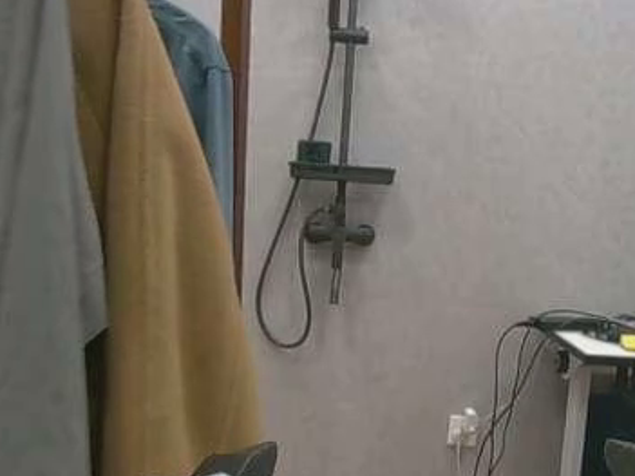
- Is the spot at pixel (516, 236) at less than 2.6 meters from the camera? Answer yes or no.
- Yes
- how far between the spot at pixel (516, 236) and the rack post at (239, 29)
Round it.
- I'd say 1.1 meters.
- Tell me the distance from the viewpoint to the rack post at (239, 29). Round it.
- The rack post at (239, 29) sits about 1.2 meters away.
